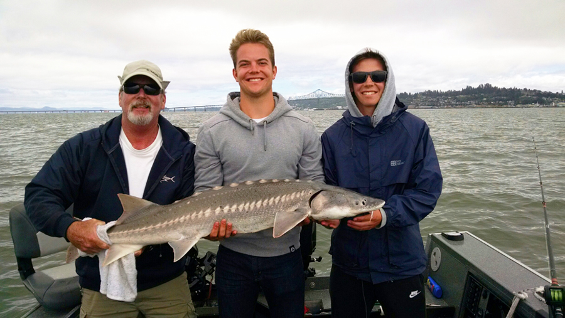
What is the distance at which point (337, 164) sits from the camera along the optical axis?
125 inches

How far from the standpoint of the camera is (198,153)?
122 inches

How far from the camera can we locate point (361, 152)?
307 cm

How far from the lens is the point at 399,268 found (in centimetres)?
285

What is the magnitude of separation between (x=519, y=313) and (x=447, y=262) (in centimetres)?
113

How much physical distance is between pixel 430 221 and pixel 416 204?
720 centimetres

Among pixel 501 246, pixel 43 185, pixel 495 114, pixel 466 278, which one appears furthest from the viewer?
pixel 495 114

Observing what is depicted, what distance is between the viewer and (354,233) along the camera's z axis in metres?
3.05

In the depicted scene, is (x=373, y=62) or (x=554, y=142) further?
(x=554, y=142)

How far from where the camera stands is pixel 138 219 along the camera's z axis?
9.71 feet

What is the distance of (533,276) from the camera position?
3.04 metres

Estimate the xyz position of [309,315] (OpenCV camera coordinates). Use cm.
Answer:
(29, 169, 382)

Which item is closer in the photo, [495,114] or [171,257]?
[171,257]

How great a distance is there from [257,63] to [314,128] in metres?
0.76

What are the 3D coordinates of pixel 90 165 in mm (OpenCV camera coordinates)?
(-1698, 61, 3123)

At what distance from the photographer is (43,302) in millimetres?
3371

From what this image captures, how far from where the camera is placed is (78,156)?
10.2 ft

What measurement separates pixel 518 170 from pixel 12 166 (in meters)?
22.1

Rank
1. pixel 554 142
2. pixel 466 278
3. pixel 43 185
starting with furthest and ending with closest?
pixel 554 142, pixel 466 278, pixel 43 185

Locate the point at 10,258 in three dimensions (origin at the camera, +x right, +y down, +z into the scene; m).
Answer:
(-5.74, 2.10, 7.46)

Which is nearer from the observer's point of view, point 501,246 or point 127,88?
point 127,88

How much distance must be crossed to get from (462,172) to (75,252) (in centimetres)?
1436

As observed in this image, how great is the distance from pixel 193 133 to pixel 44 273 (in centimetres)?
2463
